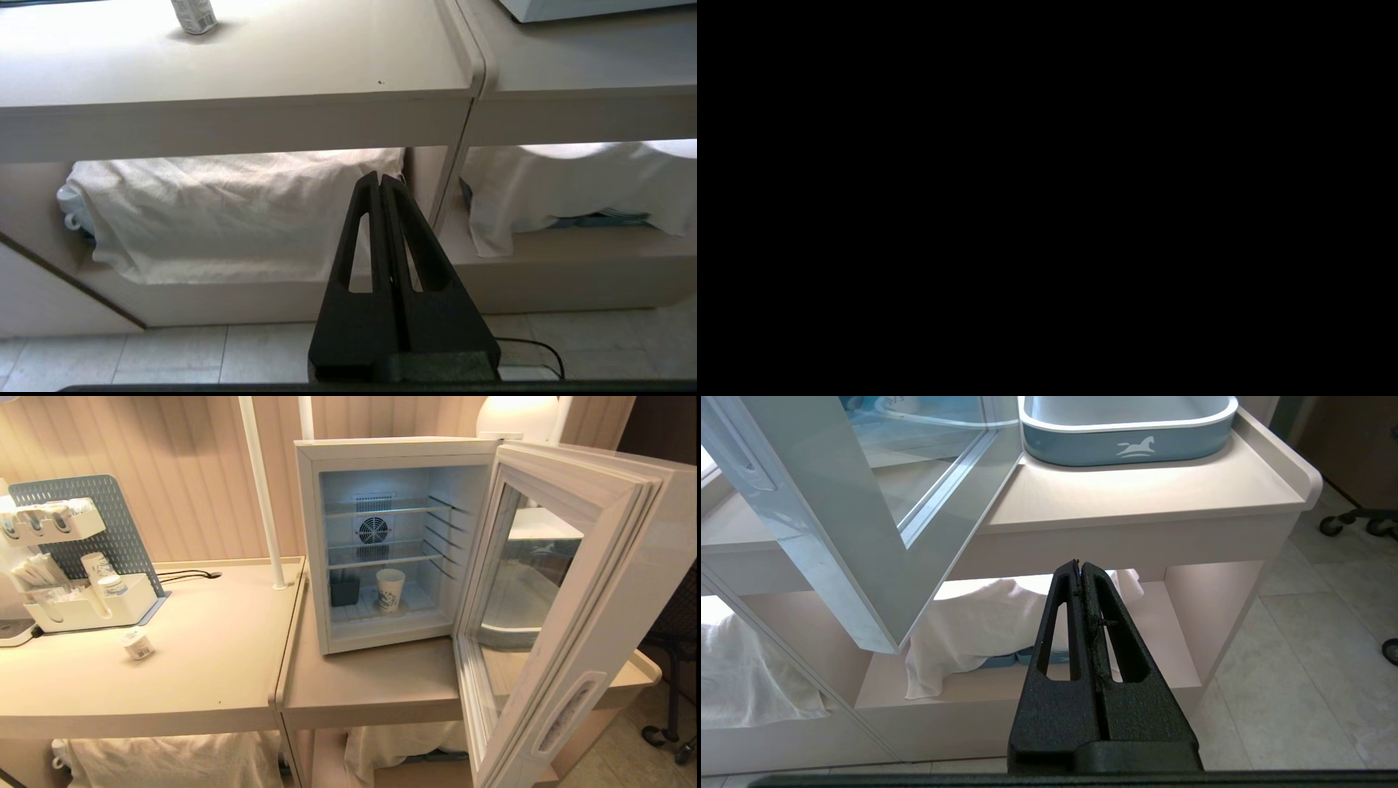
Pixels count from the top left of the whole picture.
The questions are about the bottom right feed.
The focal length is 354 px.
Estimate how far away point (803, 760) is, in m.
1.026
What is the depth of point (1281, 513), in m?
0.461
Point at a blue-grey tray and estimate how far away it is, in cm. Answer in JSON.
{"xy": [1125, 428], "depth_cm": 49.6}
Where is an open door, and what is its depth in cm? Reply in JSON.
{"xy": [838, 533], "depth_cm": 22.0}
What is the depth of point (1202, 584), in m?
0.764
